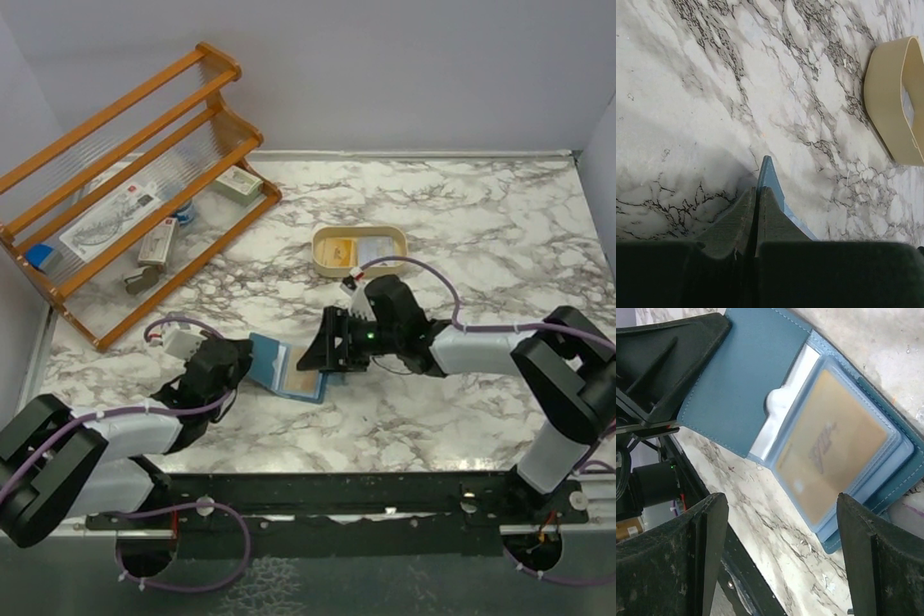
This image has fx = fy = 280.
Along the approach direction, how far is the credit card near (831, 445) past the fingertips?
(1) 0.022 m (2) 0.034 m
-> 2
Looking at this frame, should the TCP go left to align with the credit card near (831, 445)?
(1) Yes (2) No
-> 2
